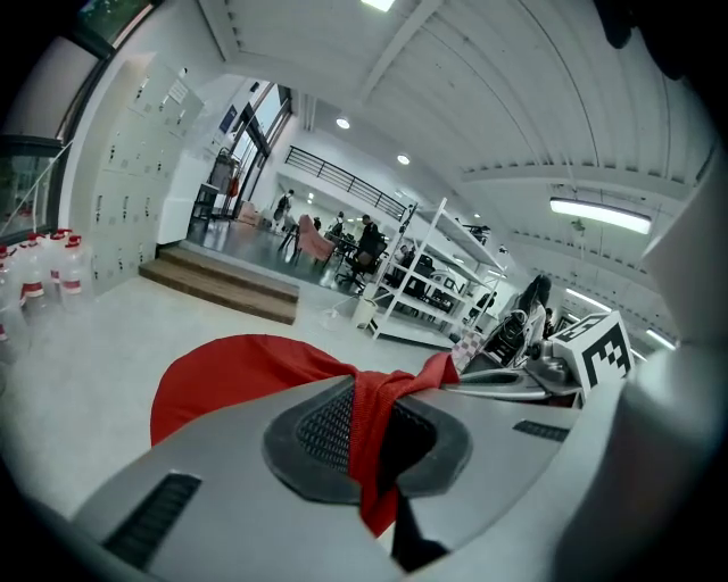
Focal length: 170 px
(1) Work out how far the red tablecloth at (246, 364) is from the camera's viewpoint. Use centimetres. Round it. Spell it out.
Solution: Thirty-five centimetres
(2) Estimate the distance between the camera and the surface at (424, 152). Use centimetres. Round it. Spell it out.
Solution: One hundred ninety-six centimetres
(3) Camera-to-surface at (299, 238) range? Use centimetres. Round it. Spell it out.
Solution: Two hundred seventy-three centimetres
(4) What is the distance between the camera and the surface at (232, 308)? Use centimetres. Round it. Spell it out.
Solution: One hundred forty-six centimetres
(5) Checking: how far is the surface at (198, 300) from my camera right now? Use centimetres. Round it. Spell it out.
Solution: One hundred twenty-eight centimetres
